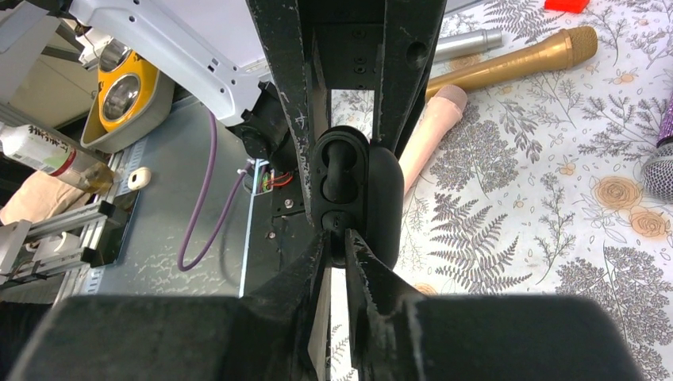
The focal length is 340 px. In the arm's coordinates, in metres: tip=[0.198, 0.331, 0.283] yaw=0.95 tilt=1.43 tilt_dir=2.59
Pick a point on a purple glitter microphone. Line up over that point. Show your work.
Purple glitter microphone: pixel (657, 168)
Spot straight below the gripper: (442, 332)
Offset right in the picture ≈ 0.223 m
Offset up in the picture ≈ 0.124 m
Picture right, in the arm's axes = (cos(yaw), sin(yaw)) = (cos(0.95), sin(0.95)) = (0.582, 0.813)
Picture up, in the arm's axes = (-sin(yaw), cos(yaw)) = (-0.813, 0.582)
Move = offset right · picture right + offset up · picture up = 0.223 · (0.582, 0.813) + 0.124 · (-0.813, 0.582) = (0.029, 0.253) m
New position = tip + move = (0.198, 0.331) + (0.029, 0.253) = (0.227, 0.584) m
Distance to move = √(0.029² + 0.253²) = 0.255 m
Lined up to begin with (within 0.02 m)? 0.255 ≥ 0.02, so no
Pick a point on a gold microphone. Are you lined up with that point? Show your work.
Gold microphone: pixel (568, 47)
Spot straight below the gripper: (442, 332)
Offset right in the picture ≈ 0.205 m
Offset up in the picture ≈ 0.306 m
Picture right, in the arm's axes = (cos(yaw), sin(yaw)) = (cos(0.95), sin(0.95)) = (0.582, 0.813)
Picture up, in the arm's axes = (-sin(yaw), cos(yaw)) = (-0.813, 0.582)
Move = offset right · picture right + offset up · picture up = 0.205 · (0.582, 0.813) + 0.306 · (-0.813, 0.582) = (-0.129, 0.345) m
New position = tip + move = (0.198, 0.331) + (-0.129, 0.345) = (0.069, 0.676) m
Distance to move = √((-0.129)² + 0.345²) = 0.368 m
Lined up (within 0.02 m)? 0.368 ≥ 0.02, so no
